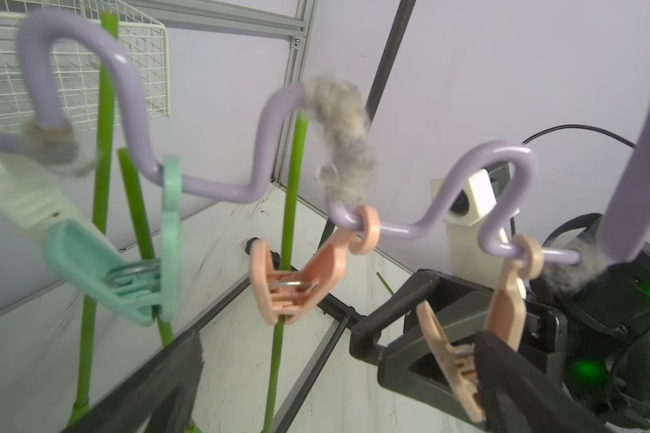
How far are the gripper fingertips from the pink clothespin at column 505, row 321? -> Something like 0.064 m.
